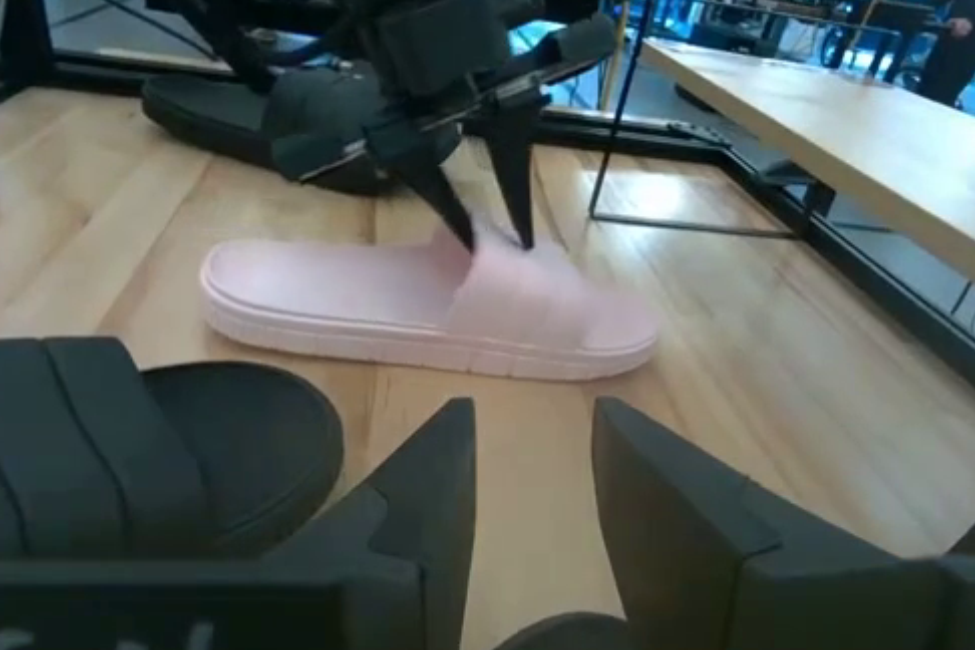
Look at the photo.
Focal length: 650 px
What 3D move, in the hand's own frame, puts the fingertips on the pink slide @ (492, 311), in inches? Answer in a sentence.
Move 0.2 inches to the left, 2.5 inches down and 8.5 inches forward.
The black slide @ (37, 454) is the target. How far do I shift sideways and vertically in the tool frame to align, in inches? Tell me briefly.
You'd move 5.4 inches to the left and 1.9 inches down.
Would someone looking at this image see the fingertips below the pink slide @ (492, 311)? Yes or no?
Yes.
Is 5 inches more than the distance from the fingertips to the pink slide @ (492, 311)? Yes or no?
no
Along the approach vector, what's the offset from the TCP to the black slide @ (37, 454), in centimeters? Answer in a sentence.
The black slide @ (37, 454) lies ahead of the gripper tips, along the gripper axis, by 6.1 centimeters.
